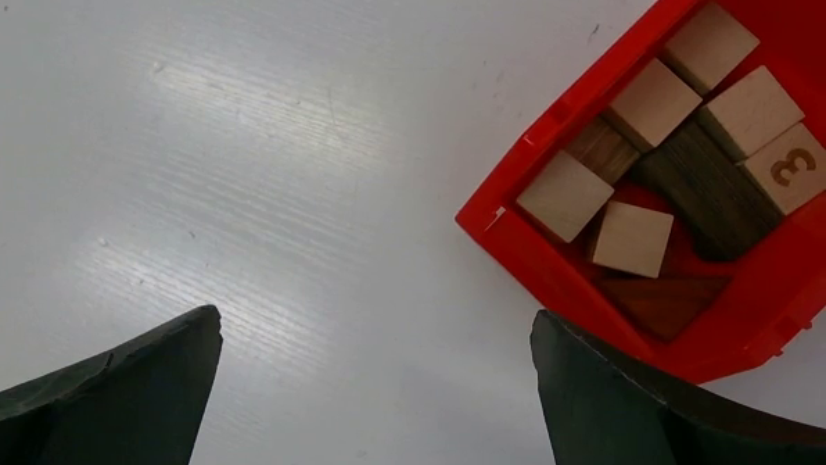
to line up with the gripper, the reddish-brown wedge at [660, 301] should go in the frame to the left.
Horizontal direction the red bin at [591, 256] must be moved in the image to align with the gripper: left.
